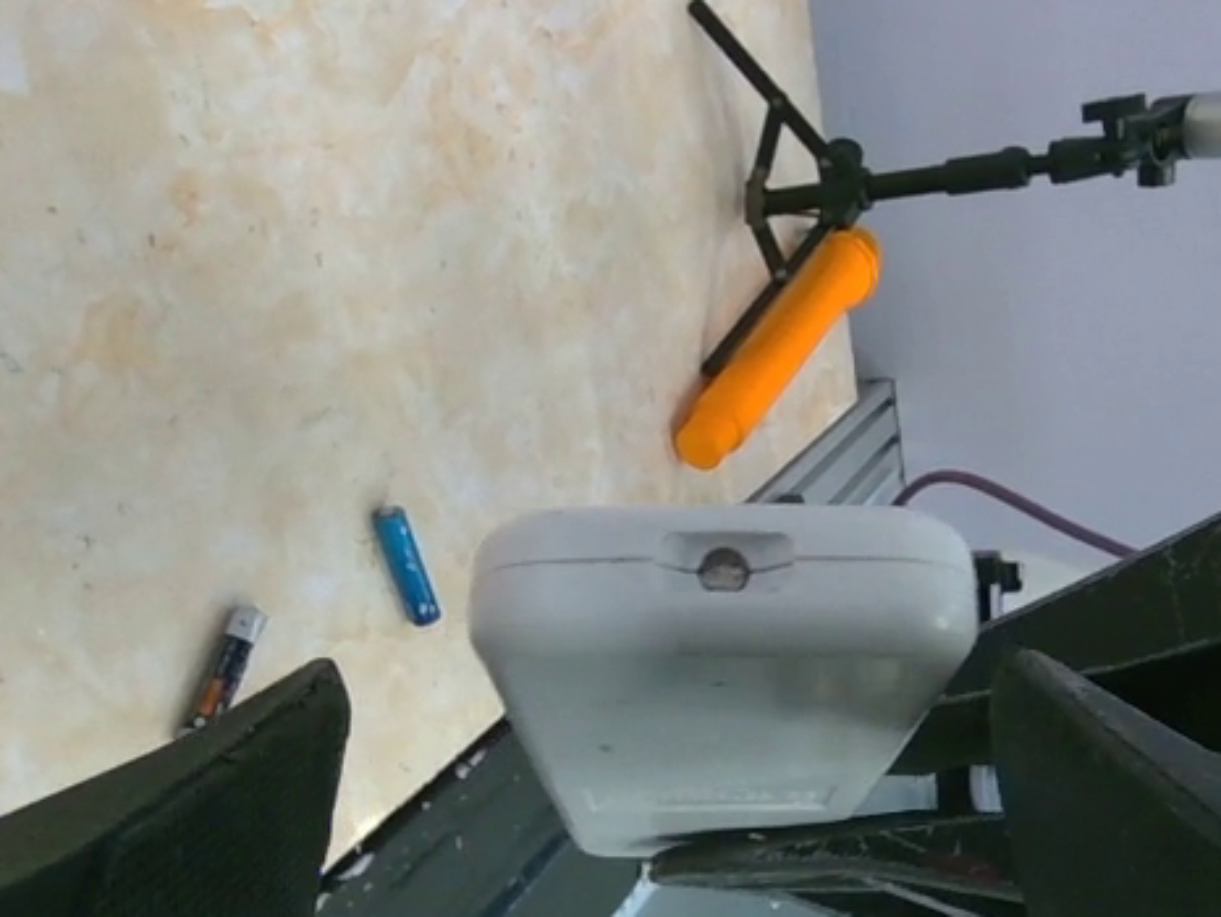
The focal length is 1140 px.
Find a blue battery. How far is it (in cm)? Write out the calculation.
Position in the image: (391, 525)
Edges: (384, 505), (427, 623)
Size in the image = sqrt((427 - 384)^2 + (623 - 505)^2) = 126 px
True size ≈ 4.4 cm
Depth = focal length * true size / size in the image = 1140 * 4.4 / 126 = 39.8 cm
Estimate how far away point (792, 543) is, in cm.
11.5
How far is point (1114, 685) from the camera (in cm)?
18.3
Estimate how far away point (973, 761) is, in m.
0.21
